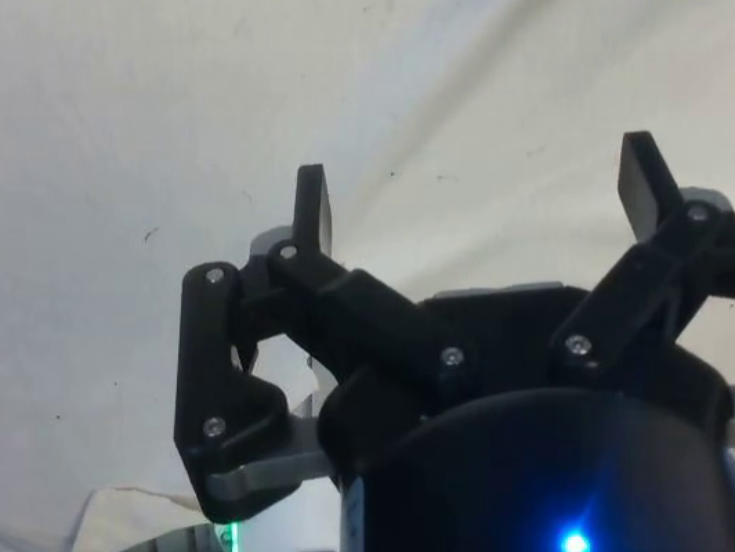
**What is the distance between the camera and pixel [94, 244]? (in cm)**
63.4 cm.

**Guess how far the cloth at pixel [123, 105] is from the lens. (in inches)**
22.5 in.

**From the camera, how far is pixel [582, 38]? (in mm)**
584 mm.

